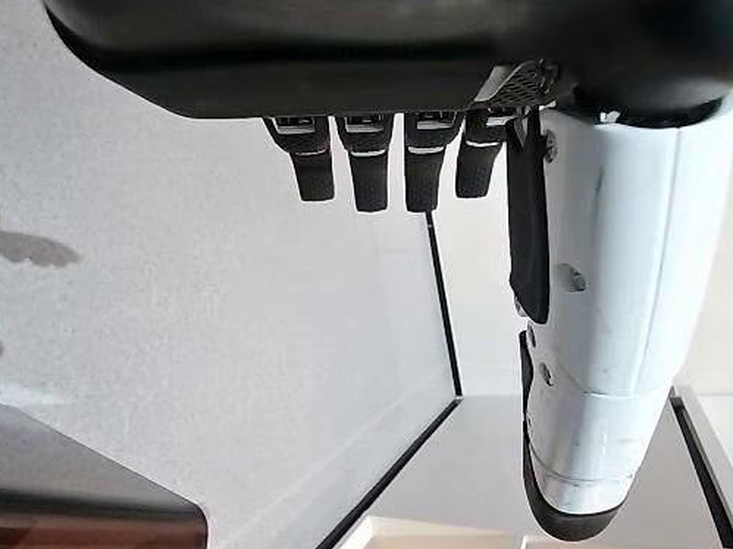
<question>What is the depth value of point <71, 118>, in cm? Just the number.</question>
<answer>55.4</answer>
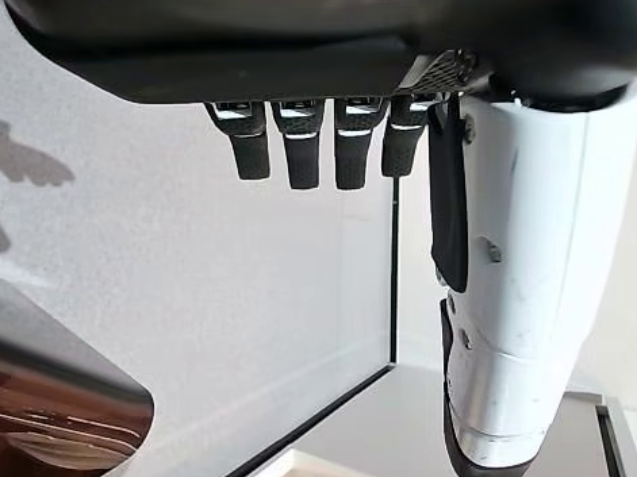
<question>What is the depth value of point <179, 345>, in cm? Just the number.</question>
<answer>70.6</answer>
